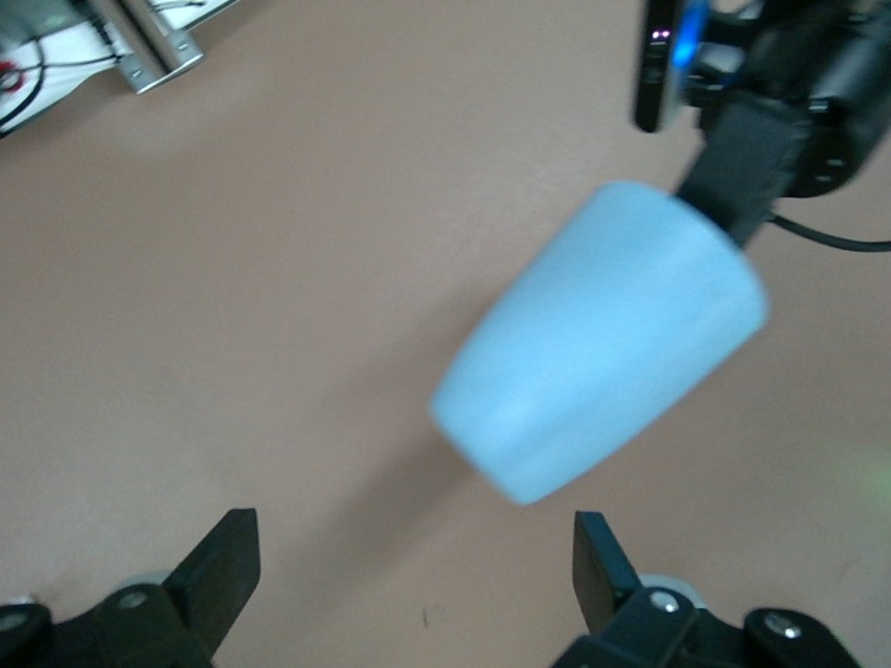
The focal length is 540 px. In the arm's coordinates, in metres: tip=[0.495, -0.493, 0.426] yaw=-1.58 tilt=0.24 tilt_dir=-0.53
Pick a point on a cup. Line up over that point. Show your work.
Cup: at (603, 359)
Where the gripper would land: (395, 444)
Error right in the image ≈ 0.084 m
Error up in the image ≈ 0.060 m
Image right, in the arm's axes = (cos(yaw), sin(yaw)) = (cos(-1.58), sin(-1.58)) = (-0.009, -1.000)
Image up, in the arm's axes = (-sin(yaw), cos(yaw)) = (1.000, -0.009)
Move = error right * image right + error up * image up = 0.084 * (-0.009, -1.000) + 0.060 * (1.000, -0.009) = (0.059, -0.085) m
Goal = tip + move = (0.495, -0.493) + (0.059, -0.085) = (0.554, -0.578) m
Length of the move = sqrt(0.059^2 + (-0.085)^2) = 0.103 m
Lined up to begin with (within 0.02 m)? 0.103 >= 0.02, so no
